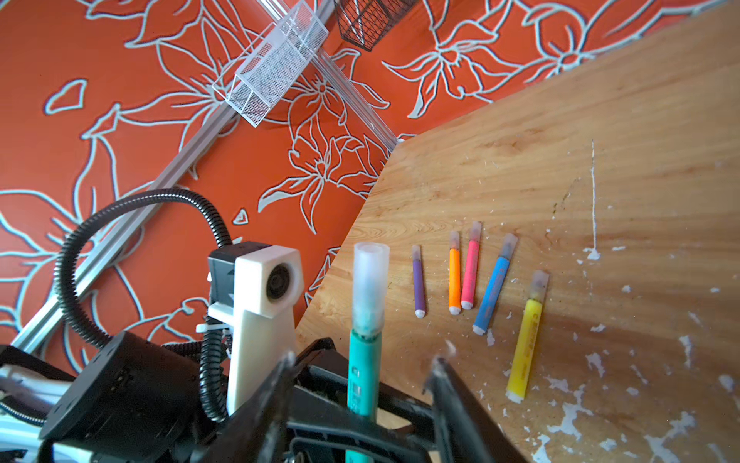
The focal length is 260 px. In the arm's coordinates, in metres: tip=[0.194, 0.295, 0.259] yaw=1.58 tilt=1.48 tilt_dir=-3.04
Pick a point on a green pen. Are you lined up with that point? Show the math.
Green pen: at (362, 381)
Going straight down, the gripper lands: below the picture
Offset right in the picture ≈ -0.017 m
Offset up in the picture ≈ 0.010 m
Picture right, in the arm's axes = (cos(yaw), sin(yaw)) = (cos(1.58), sin(1.58)) = (-0.009, 1.000)
Picture up, in the arm's axes = (-sin(yaw), cos(yaw)) = (-1.000, -0.009)
Move = offset right × picture right + offset up × picture up = -0.017 × (-0.009, 1.000) + 0.010 × (-1.000, -0.009) = (-0.010, -0.017) m
New position = tip + move = (0.194, 0.295) + (-0.010, -0.017) = (0.184, 0.278) m
Length of the move = √((-0.010)² + (-0.017)²) = 0.01972 m
Lined up (within 0.02 m)? 0.01972 < 0.02, so yes
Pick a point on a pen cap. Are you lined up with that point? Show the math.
Pen cap: at (370, 281)
Going straight down, the gripper lands: below the picture
Offset right in the picture ≈ 0.014 m
Offset up in the picture ≈ 0.028 m
Picture right, in the arm's axes = (cos(yaw), sin(yaw)) = (cos(1.58), sin(1.58)) = (-0.009, 1.000)
Picture up, in the arm's axes = (-sin(yaw), cos(yaw)) = (-1.000, -0.009)
Move = offset right × picture right + offset up × picture up = 0.014 × (-0.009, 1.000) + 0.028 × (-1.000, -0.009) = (-0.028, 0.014) m
New position = tip + move = (0.194, 0.295) + (-0.028, 0.014) = (0.166, 0.309) m
Length of the move = √((-0.028)² + 0.014²) = 0.031 m
Lined up (within 0.02 m)? 0.031 ≥ 0.02, so no
